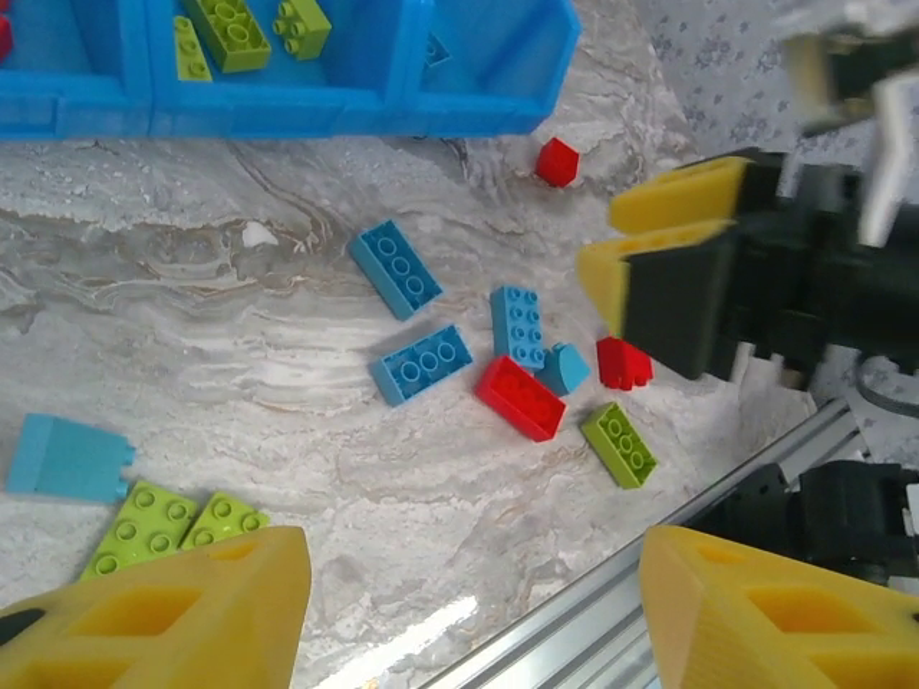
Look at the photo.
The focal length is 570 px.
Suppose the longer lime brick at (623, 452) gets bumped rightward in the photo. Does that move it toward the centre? No.
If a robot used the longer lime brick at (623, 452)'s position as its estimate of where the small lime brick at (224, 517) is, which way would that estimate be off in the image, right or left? Right.
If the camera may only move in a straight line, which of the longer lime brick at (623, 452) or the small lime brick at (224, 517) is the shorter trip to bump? The small lime brick.
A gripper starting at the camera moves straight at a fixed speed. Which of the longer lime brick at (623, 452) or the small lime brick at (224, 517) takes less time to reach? The small lime brick.
